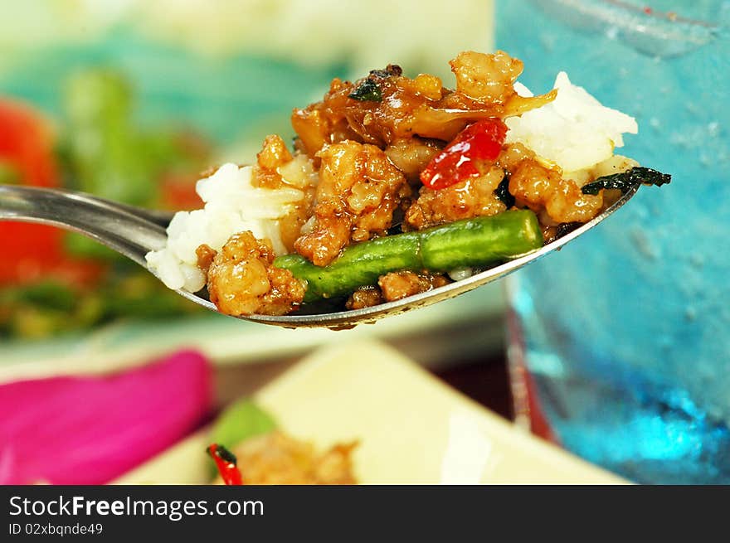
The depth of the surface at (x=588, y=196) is 15.1 cm.
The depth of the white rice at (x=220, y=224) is 16.3 cm.
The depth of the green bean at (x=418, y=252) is 15.2 cm.
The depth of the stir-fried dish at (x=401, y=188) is 15.8 cm.
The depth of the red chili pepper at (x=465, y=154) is 15.0 cm.
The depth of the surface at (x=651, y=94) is 17.7 cm.
